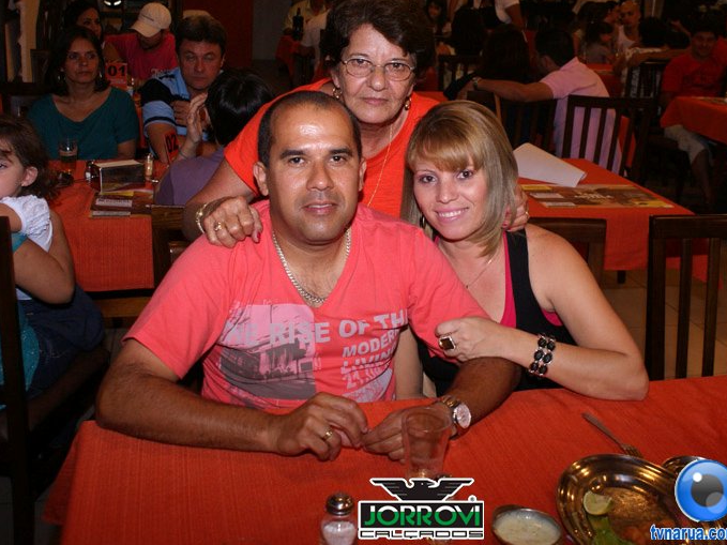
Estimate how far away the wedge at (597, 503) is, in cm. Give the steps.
Endpoints: (582, 502), (612, 502)
Physical size ≈ 3.8 cm
Size in pixels = 612 - 582 = 30 px
Focal length ≈ 920 px
Depth = focal length × physical size / size in pixels = 920 × 3.8 / 30 = 116.5 cm
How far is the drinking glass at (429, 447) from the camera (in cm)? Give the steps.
Endpoints: (426, 406), (426, 478)
Physical size ≈ 9.9 cm
Size in pixels = 478 - 406 = 72 px
Depth = focal length × physical size / size in pixels = 920 × 9.9 / 72 = 126.5 cm
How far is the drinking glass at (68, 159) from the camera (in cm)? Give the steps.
Endpoints: (68, 138), (68, 174)
Physical size ≈ 11.4 cm
Size in pixels = 174 - 138 = 36 px
Depth = focal length × physical size / size in pixels = 920 × 11.4 / 36 = 291.3 cm
